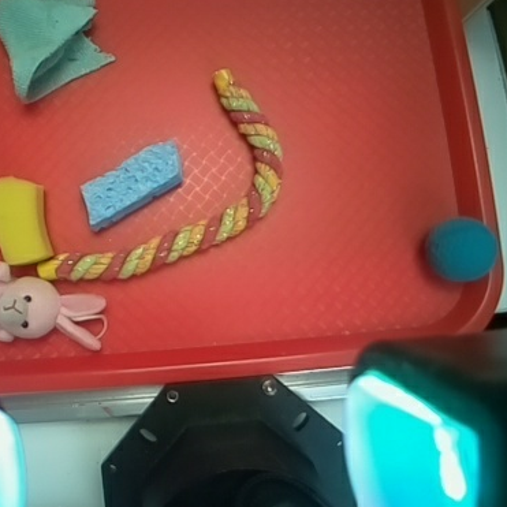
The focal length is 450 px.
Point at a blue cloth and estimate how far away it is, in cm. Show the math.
Position in the image: (48, 38)
Endpoints: (5, 51), (93, 17)
Size in pixels = √((93 - 5)² + (51 - 17)²) = 94 px
Real size ≈ 6.1 cm
Depth = focal length · real size / size in pixels = 450 · 6.1 / 94 = 29.2 cm
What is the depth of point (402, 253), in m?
0.284
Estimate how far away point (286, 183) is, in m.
0.287
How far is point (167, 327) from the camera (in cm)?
27.8
